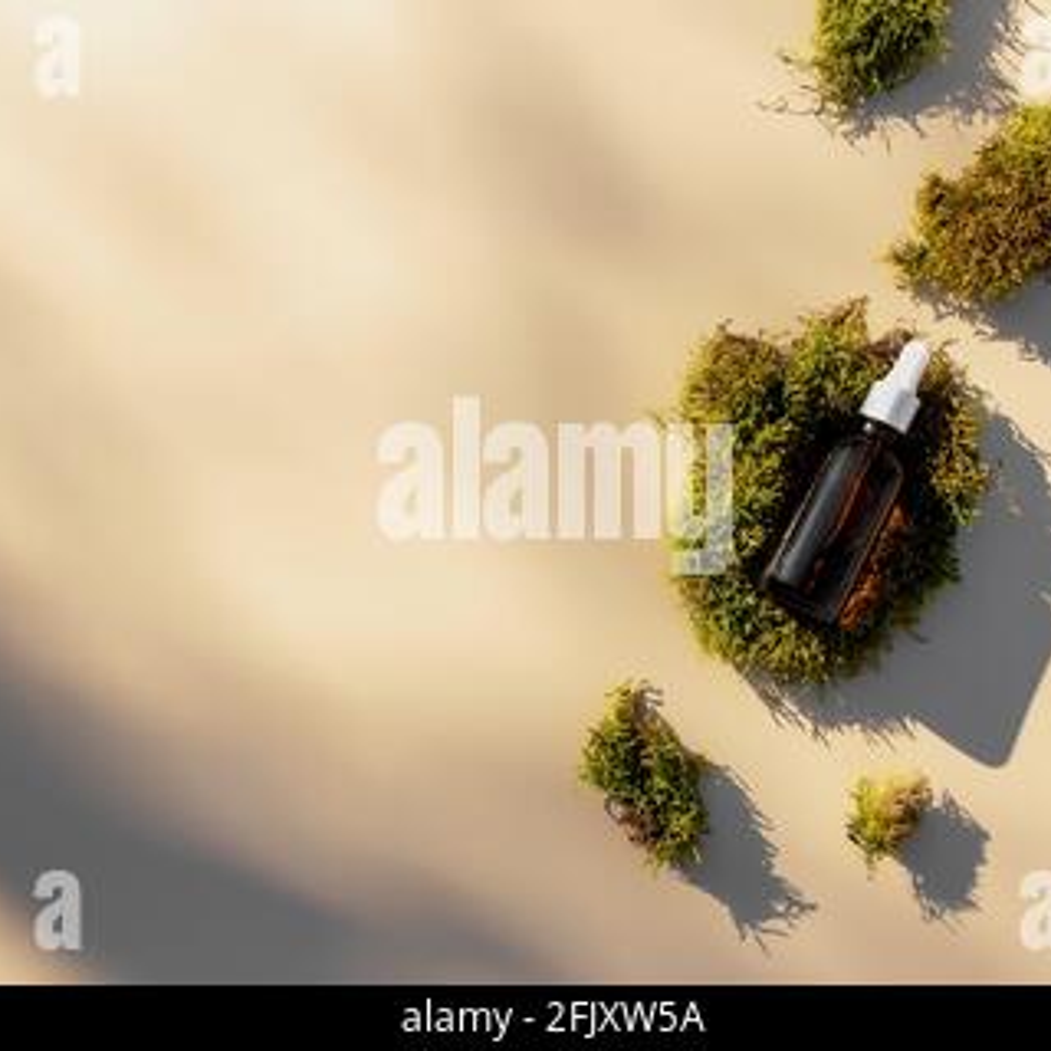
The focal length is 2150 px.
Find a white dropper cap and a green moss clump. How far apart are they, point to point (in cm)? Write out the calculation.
White dropper cap: at (898, 389), depth ≈ 70.8 cm
Green moss clump: at (783, 464), depth ≈ 72.6 cm
Difference across the image ≈ 4.3 cm
Depth difference = 72.6 − 70.8 = 1.8 cm
Total distance = √(difference across the image² + depth difference²) = √(4.3² + 1.8²) = 4.7 cm
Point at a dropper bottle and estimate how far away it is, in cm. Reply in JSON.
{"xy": [849, 500], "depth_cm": 71.7}
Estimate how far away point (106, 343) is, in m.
0.743
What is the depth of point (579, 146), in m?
0.737
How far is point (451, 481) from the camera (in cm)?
74.4
